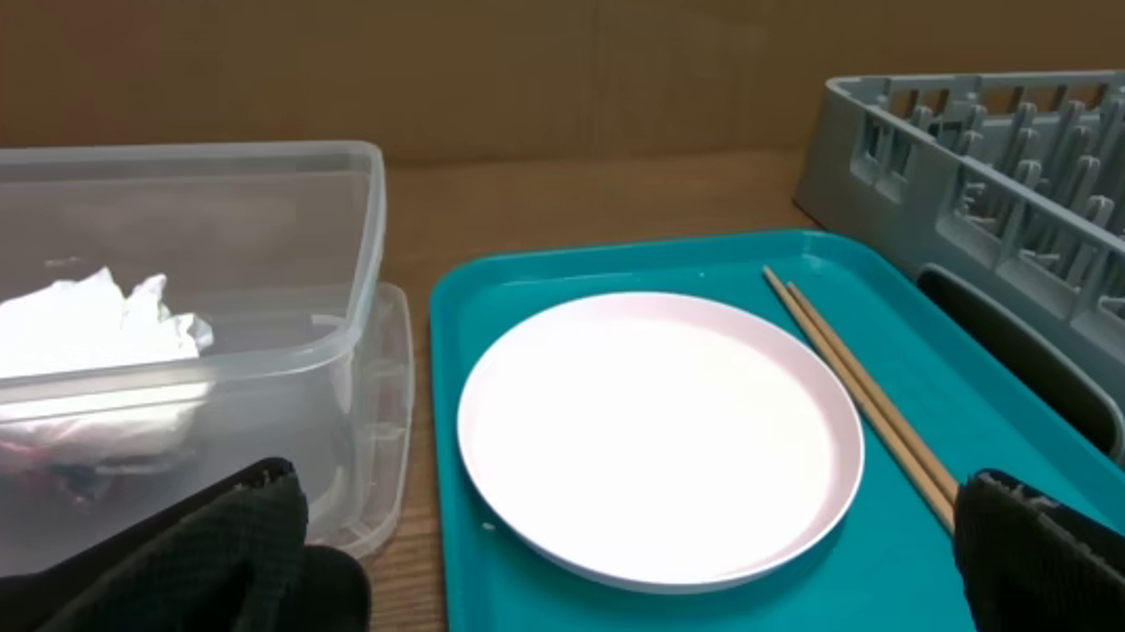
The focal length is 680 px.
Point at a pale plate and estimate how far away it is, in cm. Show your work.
Position in the image: (662, 444)
Opposite edges: (457, 426), (863, 460)
Span in pixels = √((863 − 457)² + (460 − 426)²) = 407 px
True span ≈ 18.2 cm
Distance = focal length × true span / span in pixels = 680 × 18.2 / 407 = 30.4 cm
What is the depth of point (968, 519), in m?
0.093
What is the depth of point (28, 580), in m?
0.061
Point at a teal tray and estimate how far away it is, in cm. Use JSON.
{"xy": [872, 580], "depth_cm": 27.2}
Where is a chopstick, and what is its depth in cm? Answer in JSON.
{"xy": [918, 462], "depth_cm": 32.3}
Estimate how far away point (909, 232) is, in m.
0.457
